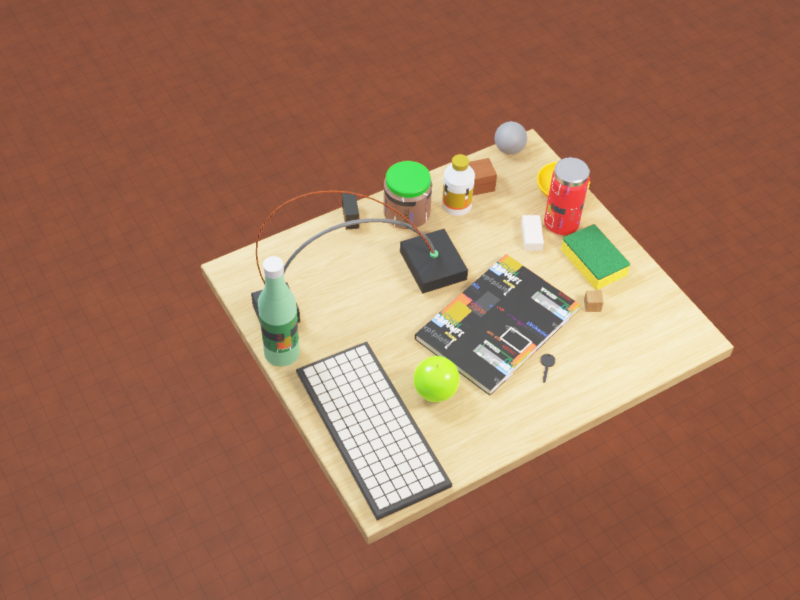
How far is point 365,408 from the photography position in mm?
1849

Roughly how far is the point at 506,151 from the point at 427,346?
0.471m

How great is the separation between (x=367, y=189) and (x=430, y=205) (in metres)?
1.375

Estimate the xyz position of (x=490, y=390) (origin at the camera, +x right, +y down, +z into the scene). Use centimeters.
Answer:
(14.7, 14.7, 187.4)

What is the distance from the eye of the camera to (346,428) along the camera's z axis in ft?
5.992

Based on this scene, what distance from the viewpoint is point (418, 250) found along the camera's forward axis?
203.2cm

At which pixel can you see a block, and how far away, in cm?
(593,301), 197.7 cm

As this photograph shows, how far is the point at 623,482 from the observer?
2.862 m

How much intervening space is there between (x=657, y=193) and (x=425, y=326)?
1.723 meters

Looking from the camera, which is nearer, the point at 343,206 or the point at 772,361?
the point at 343,206

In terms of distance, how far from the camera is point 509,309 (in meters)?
1.977

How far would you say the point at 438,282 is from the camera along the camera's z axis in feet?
6.573

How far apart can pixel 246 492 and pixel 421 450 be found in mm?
1124

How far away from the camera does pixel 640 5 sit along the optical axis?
4015 millimetres

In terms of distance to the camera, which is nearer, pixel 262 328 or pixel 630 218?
pixel 262 328

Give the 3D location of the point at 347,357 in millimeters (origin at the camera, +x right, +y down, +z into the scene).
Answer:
(-87, 95, 1910)

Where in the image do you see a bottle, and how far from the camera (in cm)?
[458, 186], 206.6 cm

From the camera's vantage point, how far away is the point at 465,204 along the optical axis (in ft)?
6.920

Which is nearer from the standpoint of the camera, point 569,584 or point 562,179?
point 562,179
